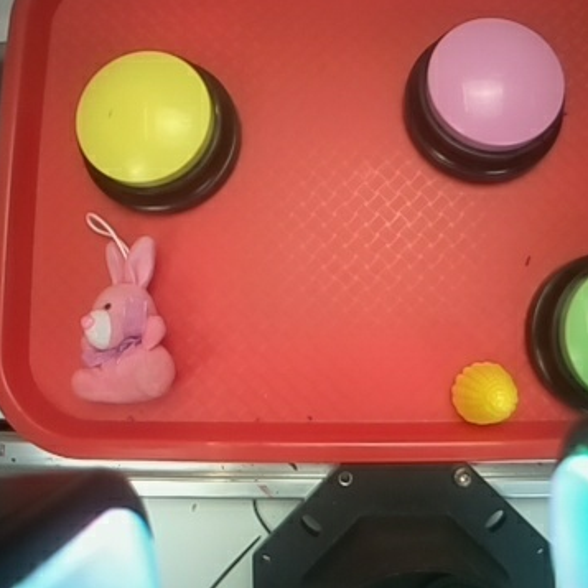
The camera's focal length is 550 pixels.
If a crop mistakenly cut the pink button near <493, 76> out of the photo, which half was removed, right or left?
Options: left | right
right

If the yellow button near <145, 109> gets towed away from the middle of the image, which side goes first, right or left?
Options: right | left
left

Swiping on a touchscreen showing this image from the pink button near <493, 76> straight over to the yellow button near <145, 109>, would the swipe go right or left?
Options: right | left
left

